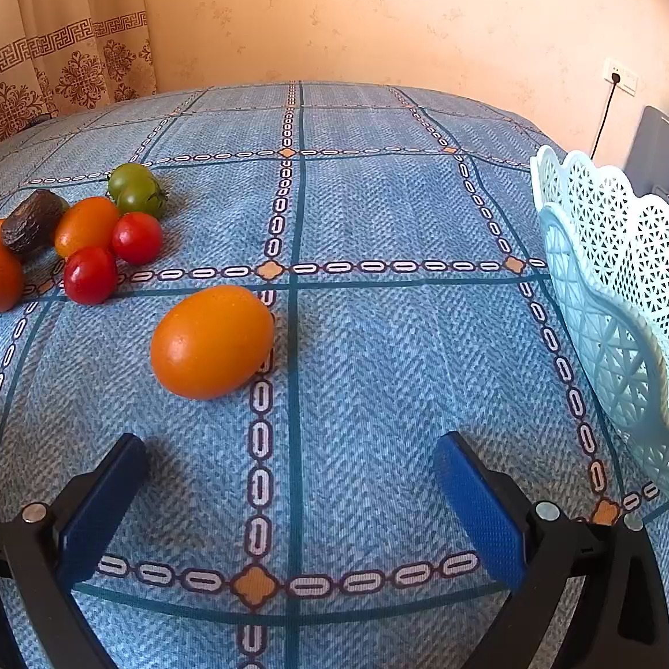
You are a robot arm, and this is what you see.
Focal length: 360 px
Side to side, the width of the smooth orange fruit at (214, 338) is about 0.04 m.
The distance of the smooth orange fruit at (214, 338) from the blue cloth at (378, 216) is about 0.13 m.
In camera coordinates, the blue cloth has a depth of 0.19 m.
